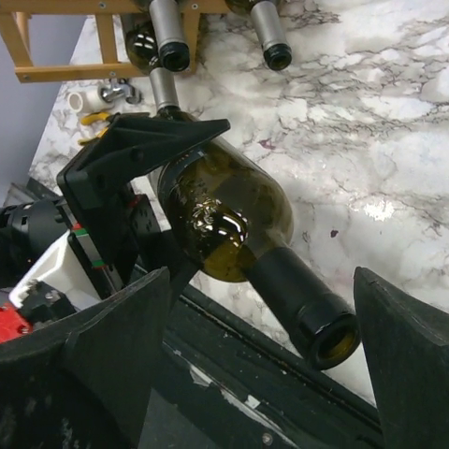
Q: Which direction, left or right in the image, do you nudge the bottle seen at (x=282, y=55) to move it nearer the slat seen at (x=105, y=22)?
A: Left
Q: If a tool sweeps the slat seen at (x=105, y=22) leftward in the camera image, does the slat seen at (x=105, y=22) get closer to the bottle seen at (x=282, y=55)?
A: No
